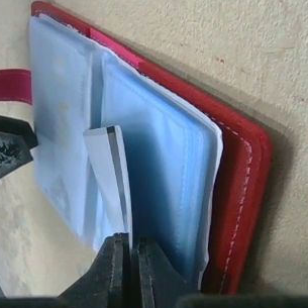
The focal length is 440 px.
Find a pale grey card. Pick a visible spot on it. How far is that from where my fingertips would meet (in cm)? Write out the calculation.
Where the fingertips would meet: pixel (134, 228), depth ≈ 14.8 cm
Pale grey card: pixel (110, 165), depth ≈ 14.3 cm
Ahead = object depth - fingertip depth = 14.3 - 14.8 = -0.5 cm
Right of the fingertips ≈ -0.8 cm
Down from the fingertips ≈ -2.1 cm
Total distance = √(ahead² + right² + down²) = √((-0.5)² + (-0.8)² + (-2.1)²) = 2.3 cm
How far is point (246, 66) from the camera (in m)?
0.112
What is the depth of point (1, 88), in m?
0.244
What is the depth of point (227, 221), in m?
0.118
